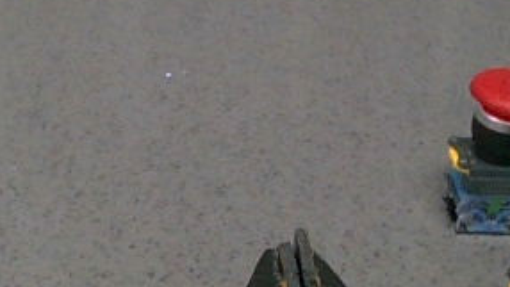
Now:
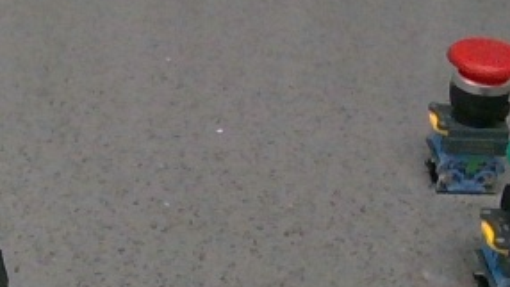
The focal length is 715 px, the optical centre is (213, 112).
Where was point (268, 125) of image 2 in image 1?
[274, 153]
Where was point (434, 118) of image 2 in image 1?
[454, 154]
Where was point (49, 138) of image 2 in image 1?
[40, 168]
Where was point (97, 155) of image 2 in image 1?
[91, 189]
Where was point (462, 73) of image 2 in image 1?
[486, 110]
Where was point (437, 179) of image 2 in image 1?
[457, 218]
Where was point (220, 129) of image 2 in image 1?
[222, 157]
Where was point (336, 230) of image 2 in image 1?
[347, 279]
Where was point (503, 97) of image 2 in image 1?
out of view
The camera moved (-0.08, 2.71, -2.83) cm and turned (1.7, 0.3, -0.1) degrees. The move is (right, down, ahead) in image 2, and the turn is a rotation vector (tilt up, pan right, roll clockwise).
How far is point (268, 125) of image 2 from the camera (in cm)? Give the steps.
Same point in image 1: (274, 153)
Lens distortion: small
With the camera's turn undone = (274, 153) rotated by (-1.7, -0.3, 0.1) degrees = (270, 174)
Disparity in y = 174 − 125 = 49 px
Pixels from centre = 174 − 112 = 62 px
Depth = (focal length × move down − pixels from centre × move ahead) ÷ disparity = (715 × 2.71 − 62 × (-2.83)) ÷ 49 = (1937.65 − (-175.46)) ÷ 49 = 2113.11 ÷ 49 = 43.1 cm
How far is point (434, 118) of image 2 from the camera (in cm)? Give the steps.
Same point in image 1: (454, 154)
Lens distortion: small
With the camera's turn undone = (454, 154) rotated by (-1.7, -0.3, 0.1) degrees = (450, 176)
Disparity in y = 176 − 118 = 58 px
Pixels from centre = 176 − 112 = 64 px
Depth = (focal length × move down − pixels from centre × move ahead) ÷ disparity = (715 × 2.71 − 64 × (-2.83)) ÷ 58 = (1937.65 − (-181.12)) ÷ 58 = 2118.77 ÷ 58 = 36.5 cm
